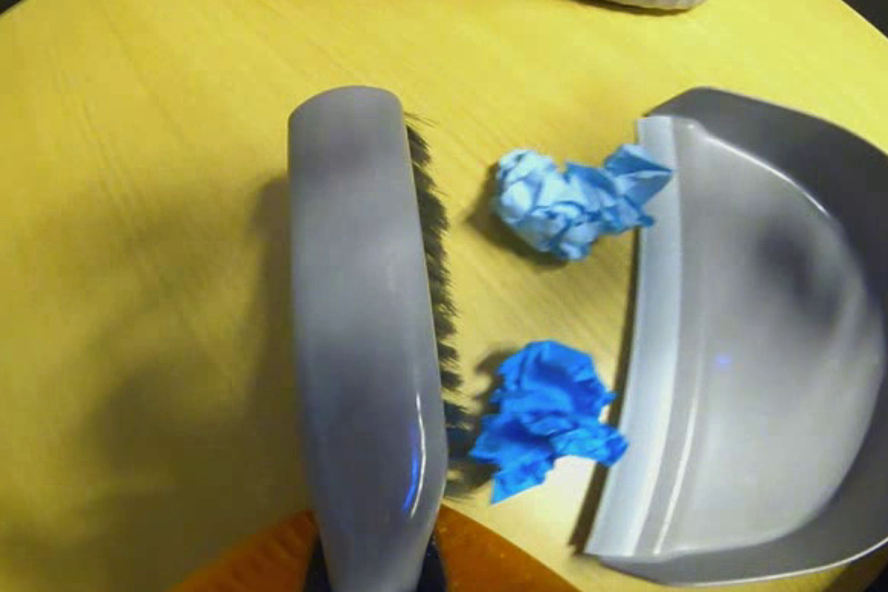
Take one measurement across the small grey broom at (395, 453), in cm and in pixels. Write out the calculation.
Physical size ≈ 3.3 cm
Opposite edges: (304, 460), (448, 450)
Size in pixels = sqrt((448 - 304)^2 + (460 - 450)^2) = 144 px
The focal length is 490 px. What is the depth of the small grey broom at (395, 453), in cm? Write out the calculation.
Distance = focal length * physical size / size in pixels = 490 * 3.3 / 144 = 11.2 cm
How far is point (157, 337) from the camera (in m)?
0.161
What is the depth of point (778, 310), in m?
0.148
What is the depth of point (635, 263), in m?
0.162
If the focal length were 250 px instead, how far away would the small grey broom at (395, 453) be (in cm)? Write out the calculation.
Distance = focal length * physical size / size in pixels = 250 * 3.3 / 144 = 5.7 cm
